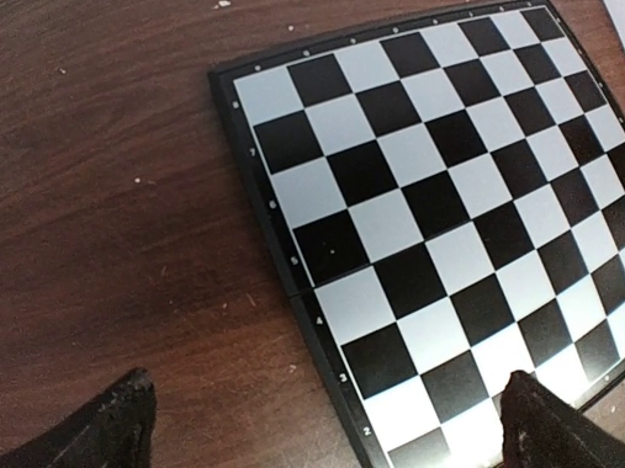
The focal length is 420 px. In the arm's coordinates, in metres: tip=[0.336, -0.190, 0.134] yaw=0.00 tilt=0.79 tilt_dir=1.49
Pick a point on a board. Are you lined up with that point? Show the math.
Board: at (457, 200)
Spot straight below the gripper: (311, 365)
Gap right in the image ≈ 0.080 m
Gap up in the image ≈ 0.088 m
Image right, in the arm's axes = (cos(yaw), sin(yaw)) = (cos(0.00), sin(0.00)) = (1.000, 0.000)
Image up, in the arm's axes = (-sin(yaw), cos(yaw)) = (0.000, 1.000)
Move = gap right × image right + gap up × image up = 0.080 × (1.000, 0.000) + 0.088 × (0.000, 1.000) = (0.080, 0.088) m
Target = tip + move = (0.336, -0.190) + (0.080, 0.088) = (0.416, -0.102) m
Length of the move = √(0.080² + 0.088²) = 0.119 m
Lined up (within 0.02 m)? 0.119 ≥ 0.02, so no
